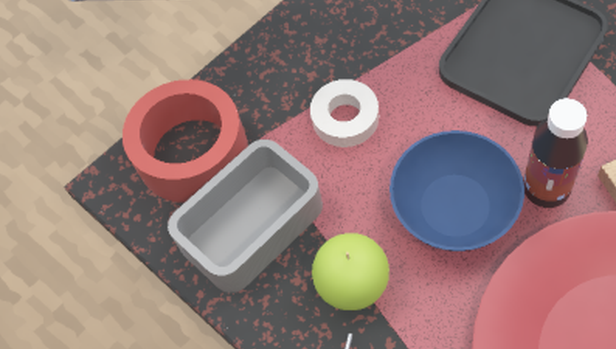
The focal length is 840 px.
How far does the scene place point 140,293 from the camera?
56.44 inches

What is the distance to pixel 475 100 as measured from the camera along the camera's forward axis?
0.826 metres

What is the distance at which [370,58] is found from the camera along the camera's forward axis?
2.844ft

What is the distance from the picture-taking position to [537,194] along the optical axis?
2.455 feet

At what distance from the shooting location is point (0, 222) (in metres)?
1.528

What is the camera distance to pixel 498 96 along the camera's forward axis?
822 millimetres

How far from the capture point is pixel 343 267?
2.283ft
